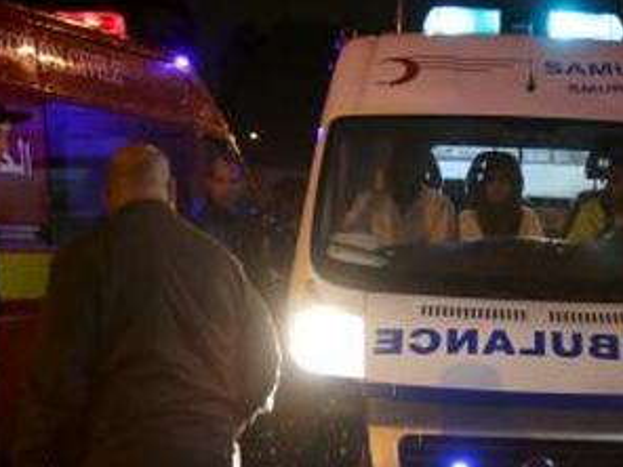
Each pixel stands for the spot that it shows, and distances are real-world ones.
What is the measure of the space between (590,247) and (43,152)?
3.10 metres

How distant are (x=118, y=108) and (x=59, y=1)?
11462mm

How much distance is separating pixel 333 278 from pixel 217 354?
227 centimetres

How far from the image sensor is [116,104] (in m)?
10.1

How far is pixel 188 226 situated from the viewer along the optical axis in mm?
4932

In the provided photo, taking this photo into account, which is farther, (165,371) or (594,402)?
(594,402)

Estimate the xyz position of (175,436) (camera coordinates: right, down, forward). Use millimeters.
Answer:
(-374, 560, 4680)

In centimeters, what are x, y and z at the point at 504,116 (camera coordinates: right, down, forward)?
(84, -51, 742)

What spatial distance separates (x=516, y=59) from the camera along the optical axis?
7690 mm

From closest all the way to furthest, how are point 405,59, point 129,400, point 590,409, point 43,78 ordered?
point 129,400 < point 590,409 < point 405,59 < point 43,78

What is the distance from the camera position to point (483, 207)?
8.27 m

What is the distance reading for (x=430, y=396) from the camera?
21.4 ft

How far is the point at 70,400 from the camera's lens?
183 inches

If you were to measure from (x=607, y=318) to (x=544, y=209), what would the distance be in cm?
307

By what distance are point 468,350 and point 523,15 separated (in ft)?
11.9

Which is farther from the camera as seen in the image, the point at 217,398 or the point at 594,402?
the point at 594,402

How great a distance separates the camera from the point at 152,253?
4716mm

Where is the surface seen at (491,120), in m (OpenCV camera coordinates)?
(0.79, -0.49, 7.43)

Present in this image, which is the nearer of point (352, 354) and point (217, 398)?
point (217, 398)

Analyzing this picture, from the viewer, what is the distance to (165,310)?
471 cm

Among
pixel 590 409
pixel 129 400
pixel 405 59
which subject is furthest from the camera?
pixel 405 59

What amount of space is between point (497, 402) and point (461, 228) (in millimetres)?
1801

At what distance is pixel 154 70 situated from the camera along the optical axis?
11042mm
